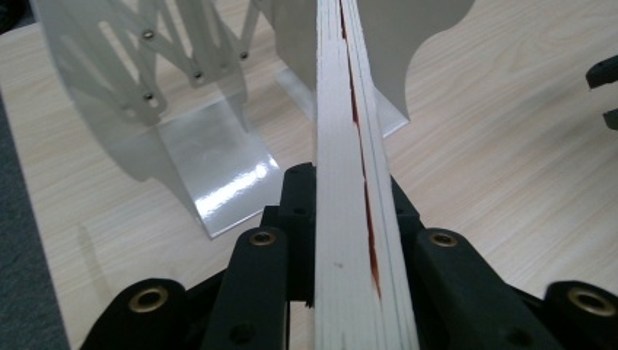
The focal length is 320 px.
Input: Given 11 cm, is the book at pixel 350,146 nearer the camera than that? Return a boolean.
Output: true
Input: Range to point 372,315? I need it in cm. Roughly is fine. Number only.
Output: 6
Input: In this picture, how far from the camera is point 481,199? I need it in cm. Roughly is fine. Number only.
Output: 30
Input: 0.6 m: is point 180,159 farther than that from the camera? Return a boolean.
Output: false
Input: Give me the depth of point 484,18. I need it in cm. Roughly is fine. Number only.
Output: 41
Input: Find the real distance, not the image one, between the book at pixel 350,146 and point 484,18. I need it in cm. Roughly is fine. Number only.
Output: 44
